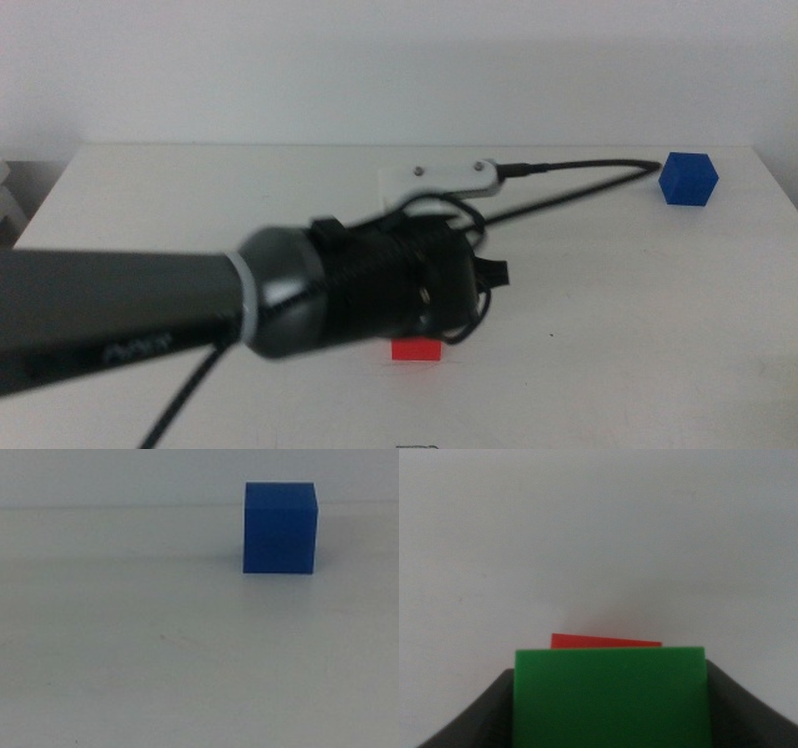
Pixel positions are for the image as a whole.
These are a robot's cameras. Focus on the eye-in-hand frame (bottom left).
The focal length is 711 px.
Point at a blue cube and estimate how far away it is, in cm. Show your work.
Pixel: (279, 528)
Endpoints: (280, 482), (280, 572)
Apparent span = 572 - 482 = 90 px
Actual span ≈ 6.8 cm
Depth = focal length × actual span / apparent span = 711 × 6.8 / 90 = 53.7 cm
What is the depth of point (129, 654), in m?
0.432
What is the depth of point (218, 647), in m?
0.436
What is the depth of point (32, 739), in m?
0.366
